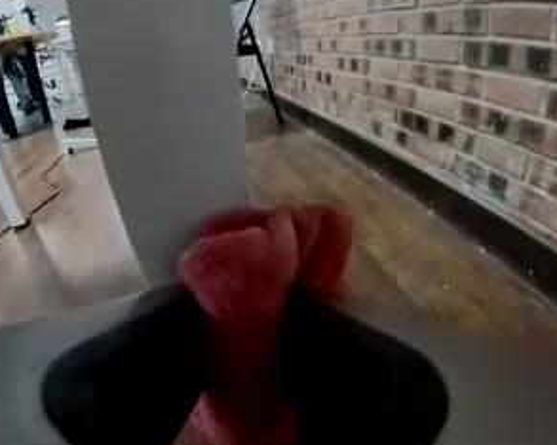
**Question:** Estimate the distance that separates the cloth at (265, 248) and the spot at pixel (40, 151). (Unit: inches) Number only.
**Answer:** 74.7

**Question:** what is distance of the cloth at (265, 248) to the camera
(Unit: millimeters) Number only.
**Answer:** 98

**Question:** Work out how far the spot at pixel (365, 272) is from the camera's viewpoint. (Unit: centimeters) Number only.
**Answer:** 56.8

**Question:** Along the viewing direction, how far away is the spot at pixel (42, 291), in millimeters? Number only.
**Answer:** 545

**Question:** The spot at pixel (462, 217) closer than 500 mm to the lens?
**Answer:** No.

